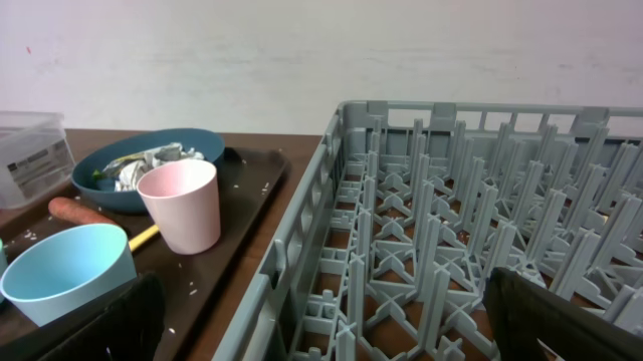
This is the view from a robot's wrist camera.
| the small light blue cup at (76, 265) lateral position vs fingertips | Left: 19.8 cm |
| depth at the small light blue cup at (76, 265) | 26.4 cm |
| sideways move to the carrot | Left: 30.8 cm |
